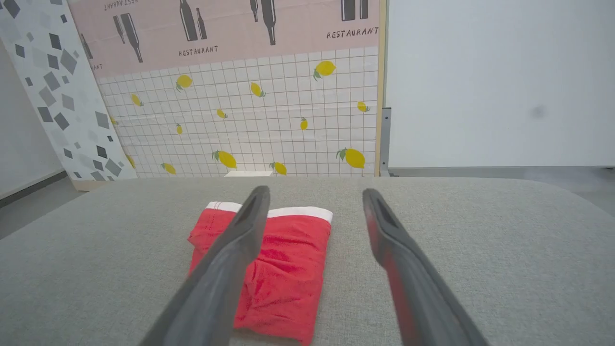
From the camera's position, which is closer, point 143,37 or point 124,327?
point 124,327

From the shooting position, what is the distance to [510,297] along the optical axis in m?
0.223

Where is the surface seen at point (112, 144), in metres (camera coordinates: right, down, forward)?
(-1.024, -0.141, 1.220)

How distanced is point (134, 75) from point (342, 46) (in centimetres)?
89.8

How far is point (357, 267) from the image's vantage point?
0.891ft

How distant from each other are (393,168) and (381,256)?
1102 millimetres

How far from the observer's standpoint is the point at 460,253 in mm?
276

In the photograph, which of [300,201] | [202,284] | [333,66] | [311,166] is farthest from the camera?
[311,166]

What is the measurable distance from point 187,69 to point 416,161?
105.7 centimetres

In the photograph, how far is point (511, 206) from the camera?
35.1 cm

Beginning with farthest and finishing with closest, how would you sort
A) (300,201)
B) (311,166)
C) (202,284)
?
(311,166) > (300,201) > (202,284)

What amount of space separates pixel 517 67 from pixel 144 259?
48.36 inches

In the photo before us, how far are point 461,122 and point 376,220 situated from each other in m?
1.091

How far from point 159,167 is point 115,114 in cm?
31.7

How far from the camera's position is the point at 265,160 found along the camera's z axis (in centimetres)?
107.5

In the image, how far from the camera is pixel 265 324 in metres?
0.203

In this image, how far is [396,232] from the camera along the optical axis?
0.266 feet

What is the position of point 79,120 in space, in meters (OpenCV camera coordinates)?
(-1.189, -0.268, 1.193)

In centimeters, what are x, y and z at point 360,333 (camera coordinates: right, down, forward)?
(4.6, 14.4, 21.1)

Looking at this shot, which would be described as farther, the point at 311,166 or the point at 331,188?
the point at 311,166

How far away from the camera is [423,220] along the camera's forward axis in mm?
335

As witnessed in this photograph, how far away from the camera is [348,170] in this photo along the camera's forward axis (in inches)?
39.80

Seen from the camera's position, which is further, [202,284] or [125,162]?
[125,162]
